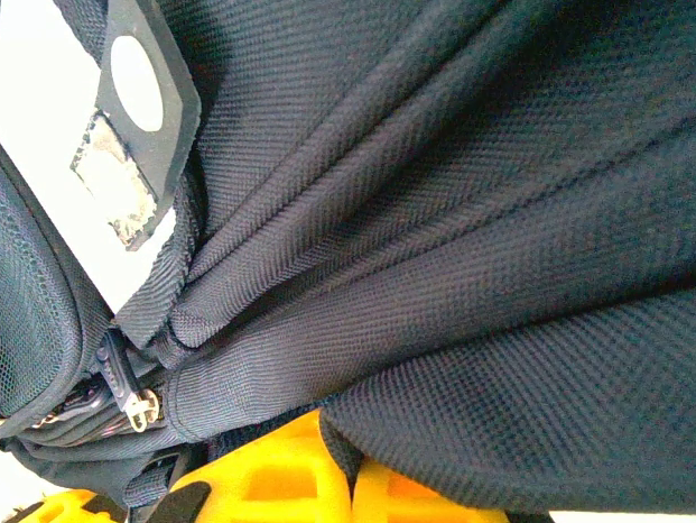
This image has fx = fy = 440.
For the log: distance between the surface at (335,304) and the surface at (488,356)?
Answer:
Approx. 3.0 centimetres
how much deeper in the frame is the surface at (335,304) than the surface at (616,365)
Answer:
Approx. 2.6 centimetres
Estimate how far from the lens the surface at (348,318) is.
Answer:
Approx. 8.2 centimetres
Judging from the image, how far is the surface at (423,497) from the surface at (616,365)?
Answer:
Approx. 3.2 centimetres
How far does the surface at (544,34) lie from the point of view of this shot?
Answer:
Approx. 6.1 centimetres
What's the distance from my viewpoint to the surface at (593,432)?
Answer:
Approx. 5.6 centimetres
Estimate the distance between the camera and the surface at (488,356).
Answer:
Approx. 6.8 centimetres
